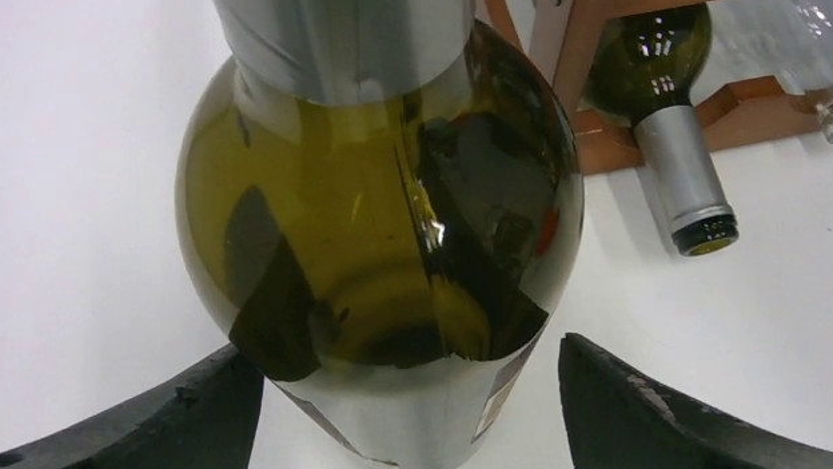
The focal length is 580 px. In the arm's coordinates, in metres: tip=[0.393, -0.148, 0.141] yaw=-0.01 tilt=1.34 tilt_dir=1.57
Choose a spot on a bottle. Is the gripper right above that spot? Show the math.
Bottle: pixel (378, 178)
Spot straight below the gripper: (410, 348)
Gap right in the image ≈ 0.000 m
Gap up in the image ≈ -0.001 m
Image right, in the arm's axes = (cos(yaw), sin(yaw)) = (cos(-0.01), sin(-0.01)) = (1.000, -0.010)
Image up, in the arm's axes = (-sin(yaw), cos(yaw)) = (0.010, 1.000)
Move = gap right × image right + gap up × image up = 0.000 × (1.000, -0.010) + (-0.001) × (0.010, 1.000) = (0.000, -0.001) m
New position = tip + move = (0.393, -0.148) + (0.000, -0.001) = (0.393, -0.149) m
Distance to move = √(0.000² + (-0.001)²) = 0.001 m
Lined up (within 0.02 m)? 0.001 < 0.02, so yes
